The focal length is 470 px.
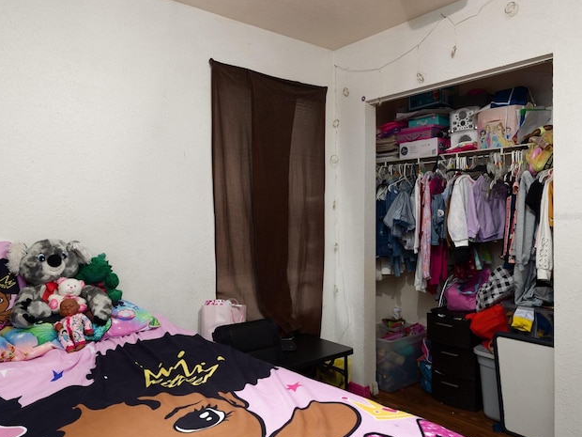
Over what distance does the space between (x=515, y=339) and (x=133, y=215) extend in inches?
96.8

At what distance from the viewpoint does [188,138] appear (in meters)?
2.99

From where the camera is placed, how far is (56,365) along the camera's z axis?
1965 millimetres

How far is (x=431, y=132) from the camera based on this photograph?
151 inches

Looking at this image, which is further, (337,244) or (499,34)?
(337,244)

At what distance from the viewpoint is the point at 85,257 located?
7.92 feet

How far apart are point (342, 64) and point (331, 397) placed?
9.24 ft

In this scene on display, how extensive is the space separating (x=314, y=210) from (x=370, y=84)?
1037mm

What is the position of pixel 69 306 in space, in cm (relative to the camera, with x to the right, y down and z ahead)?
(-105, 42, 224)

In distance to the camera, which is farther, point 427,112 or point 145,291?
point 427,112

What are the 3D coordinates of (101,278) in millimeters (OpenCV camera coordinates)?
(-988, 314, 2463)

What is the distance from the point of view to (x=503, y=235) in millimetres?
3366

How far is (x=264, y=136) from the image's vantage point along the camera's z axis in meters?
3.31

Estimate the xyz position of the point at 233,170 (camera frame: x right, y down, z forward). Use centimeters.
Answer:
(-39, -32, 318)

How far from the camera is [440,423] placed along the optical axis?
10.5 ft

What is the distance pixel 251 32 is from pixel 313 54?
2.00 ft

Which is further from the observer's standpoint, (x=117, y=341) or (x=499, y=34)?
(x=499, y=34)

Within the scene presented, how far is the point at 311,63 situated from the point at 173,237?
5.81 feet

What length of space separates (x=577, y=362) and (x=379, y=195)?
6.48ft

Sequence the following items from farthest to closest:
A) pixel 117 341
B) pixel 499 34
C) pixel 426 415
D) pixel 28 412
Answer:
pixel 426 415 → pixel 499 34 → pixel 117 341 → pixel 28 412

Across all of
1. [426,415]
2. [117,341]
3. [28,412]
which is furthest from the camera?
[426,415]

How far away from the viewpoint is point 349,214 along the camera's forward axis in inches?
147

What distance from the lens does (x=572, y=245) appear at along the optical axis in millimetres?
2493
